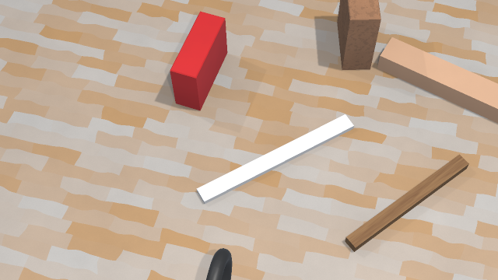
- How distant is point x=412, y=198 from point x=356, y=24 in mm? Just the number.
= 151
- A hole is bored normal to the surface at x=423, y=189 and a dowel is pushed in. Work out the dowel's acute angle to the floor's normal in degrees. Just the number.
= 0
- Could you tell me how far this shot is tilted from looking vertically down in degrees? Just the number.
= 31
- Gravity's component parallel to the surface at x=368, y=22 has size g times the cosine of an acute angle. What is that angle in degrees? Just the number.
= 2
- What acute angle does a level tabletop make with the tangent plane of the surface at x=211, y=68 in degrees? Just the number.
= 90
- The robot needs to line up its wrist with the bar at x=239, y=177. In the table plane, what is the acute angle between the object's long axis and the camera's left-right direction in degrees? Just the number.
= 29
